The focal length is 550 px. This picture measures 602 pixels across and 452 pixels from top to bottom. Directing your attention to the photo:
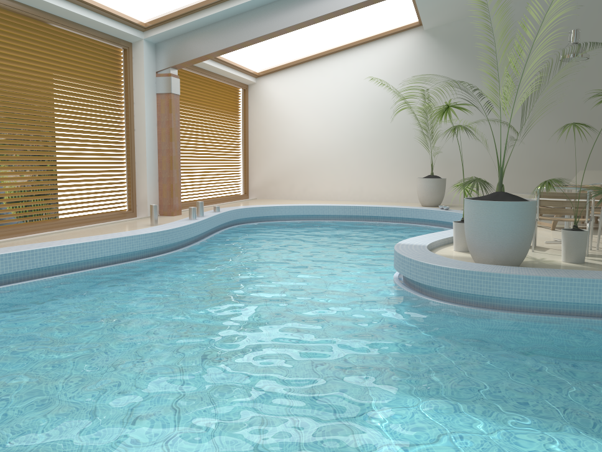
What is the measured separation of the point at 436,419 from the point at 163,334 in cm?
212

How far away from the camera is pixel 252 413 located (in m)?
2.75

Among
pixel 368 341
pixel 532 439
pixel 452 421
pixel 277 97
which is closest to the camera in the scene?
pixel 532 439

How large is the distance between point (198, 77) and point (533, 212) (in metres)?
9.07

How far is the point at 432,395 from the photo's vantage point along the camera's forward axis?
298 centimetres

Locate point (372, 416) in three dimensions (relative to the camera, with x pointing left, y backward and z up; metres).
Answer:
(-0.35, -2.73, -0.94)

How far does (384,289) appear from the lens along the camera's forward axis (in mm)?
5437

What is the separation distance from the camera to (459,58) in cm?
1301

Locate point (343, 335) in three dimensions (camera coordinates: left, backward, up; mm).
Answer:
(-307, -3984, -792)

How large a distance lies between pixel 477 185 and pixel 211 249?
12.5 feet

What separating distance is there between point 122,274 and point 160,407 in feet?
11.7

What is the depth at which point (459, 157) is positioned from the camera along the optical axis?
13253mm

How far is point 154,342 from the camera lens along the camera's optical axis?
12.6ft

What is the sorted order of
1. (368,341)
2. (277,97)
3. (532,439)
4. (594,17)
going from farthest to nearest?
1. (277,97)
2. (594,17)
3. (368,341)
4. (532,439)

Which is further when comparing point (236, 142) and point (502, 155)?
point (236, 142)

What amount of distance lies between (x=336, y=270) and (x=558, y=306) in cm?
252

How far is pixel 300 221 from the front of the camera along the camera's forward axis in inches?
456

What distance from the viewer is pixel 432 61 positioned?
13.2 m

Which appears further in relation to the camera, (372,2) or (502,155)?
(502,155)

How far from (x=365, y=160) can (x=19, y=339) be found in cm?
1093

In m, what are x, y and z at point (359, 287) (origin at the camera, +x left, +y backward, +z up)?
(-0.59, -5.51, -0.62)

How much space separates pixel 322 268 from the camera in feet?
21.3
